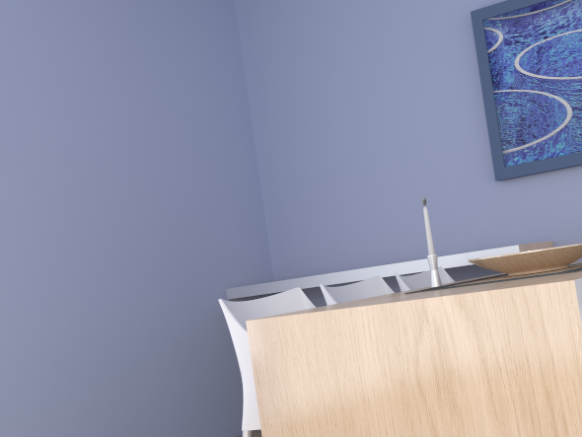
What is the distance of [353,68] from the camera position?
5.10 m

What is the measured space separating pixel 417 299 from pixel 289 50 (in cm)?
338

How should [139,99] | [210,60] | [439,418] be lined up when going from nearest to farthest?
[439,418]
[139,99]
[210,60]

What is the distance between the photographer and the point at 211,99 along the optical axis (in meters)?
5.29

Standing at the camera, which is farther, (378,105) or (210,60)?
(210,60)

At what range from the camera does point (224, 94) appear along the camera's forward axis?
17.7 ft

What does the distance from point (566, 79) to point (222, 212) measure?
2100 mm

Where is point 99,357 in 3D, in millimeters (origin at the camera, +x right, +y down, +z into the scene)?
(-921, 674, 4308)

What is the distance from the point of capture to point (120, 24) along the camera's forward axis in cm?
479

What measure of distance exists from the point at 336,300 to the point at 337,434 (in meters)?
1.09

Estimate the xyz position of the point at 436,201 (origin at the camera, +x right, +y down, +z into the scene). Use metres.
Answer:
(0.80, -0.09, 4.79)

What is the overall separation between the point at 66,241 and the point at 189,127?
1.14 meters

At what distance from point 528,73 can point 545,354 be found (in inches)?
105

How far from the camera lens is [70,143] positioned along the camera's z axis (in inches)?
173

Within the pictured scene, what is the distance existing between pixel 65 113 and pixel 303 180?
152 centimetres

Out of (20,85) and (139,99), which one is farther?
(139,99)

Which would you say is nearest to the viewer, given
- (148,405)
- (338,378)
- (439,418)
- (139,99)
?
(439,418)

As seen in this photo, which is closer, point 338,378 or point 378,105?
point 338,378

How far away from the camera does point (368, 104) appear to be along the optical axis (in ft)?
16.5

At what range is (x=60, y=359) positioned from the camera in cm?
413

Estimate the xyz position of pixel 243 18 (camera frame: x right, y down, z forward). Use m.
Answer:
(-0.29, -1.25, 5.58)

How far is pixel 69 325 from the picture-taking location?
13.8 ft

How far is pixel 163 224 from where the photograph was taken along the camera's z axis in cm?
480
